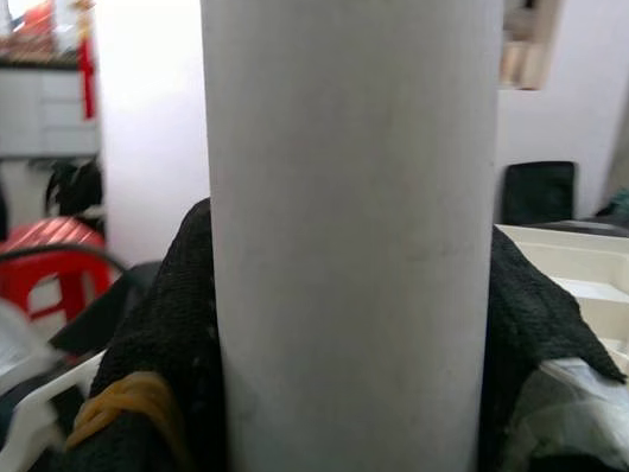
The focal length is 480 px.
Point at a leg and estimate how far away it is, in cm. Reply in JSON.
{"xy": [351, 204], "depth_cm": 5.2}
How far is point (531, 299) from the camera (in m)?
0.062
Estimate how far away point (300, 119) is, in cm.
5.2
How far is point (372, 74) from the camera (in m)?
0.051
